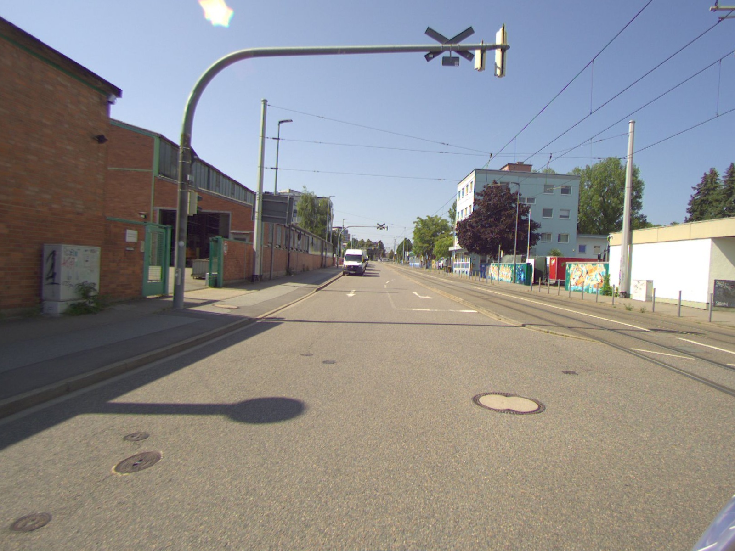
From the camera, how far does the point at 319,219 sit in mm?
75411

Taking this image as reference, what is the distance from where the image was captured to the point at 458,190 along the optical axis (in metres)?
74.2

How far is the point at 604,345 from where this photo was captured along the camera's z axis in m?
8.70

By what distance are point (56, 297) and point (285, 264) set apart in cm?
2469

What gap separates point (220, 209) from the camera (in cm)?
2639

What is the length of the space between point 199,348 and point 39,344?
7.14ft

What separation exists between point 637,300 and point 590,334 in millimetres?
13568

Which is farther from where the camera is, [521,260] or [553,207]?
[553,207]

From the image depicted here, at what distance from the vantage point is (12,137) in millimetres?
8544

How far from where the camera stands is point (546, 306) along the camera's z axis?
16972 millimetres

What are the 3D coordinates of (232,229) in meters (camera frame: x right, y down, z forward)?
(-7.69, -2.53, 26.37)

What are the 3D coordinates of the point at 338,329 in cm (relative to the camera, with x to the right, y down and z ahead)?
(-63, 116, 1023)

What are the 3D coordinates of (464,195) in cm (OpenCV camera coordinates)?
(1497, -1187, 6938)

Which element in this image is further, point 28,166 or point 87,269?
point 87,269

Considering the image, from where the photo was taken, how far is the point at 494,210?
5247 centimetres

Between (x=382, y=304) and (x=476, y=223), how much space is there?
1938 inches

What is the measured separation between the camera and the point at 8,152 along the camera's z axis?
8.46 metres

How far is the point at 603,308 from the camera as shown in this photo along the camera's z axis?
17.5 meters

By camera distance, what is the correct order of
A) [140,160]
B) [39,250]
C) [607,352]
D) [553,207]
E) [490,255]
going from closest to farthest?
[607,352], [39,250], [140,160], [490,255], [553,207]

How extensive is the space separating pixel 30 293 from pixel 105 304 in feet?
4.74

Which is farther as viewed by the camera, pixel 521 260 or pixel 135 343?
pixel 521 260

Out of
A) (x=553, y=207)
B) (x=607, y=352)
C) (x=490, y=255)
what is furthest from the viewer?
(x=553, y=207)

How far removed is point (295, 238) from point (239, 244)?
640 inches
